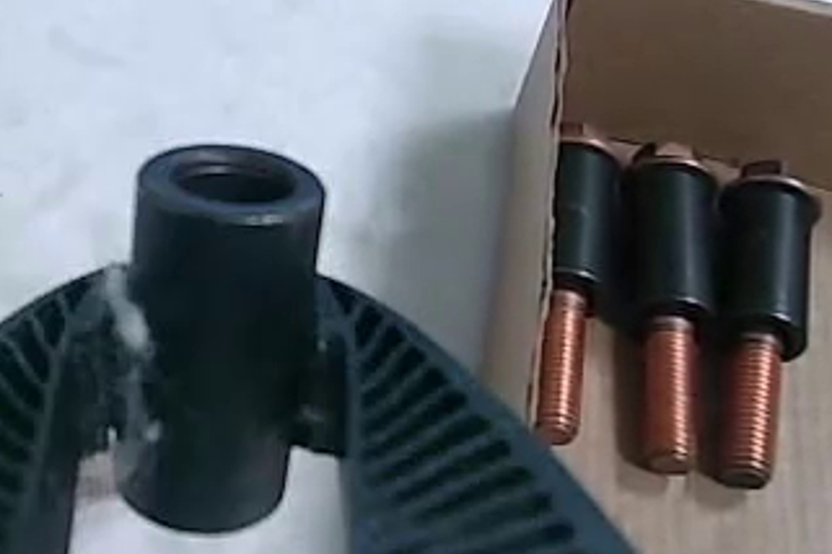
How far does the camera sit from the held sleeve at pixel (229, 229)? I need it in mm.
about 120 mm
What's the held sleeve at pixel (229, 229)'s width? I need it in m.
about 0.022 m
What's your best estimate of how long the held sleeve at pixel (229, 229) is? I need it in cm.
about 4.4 cm
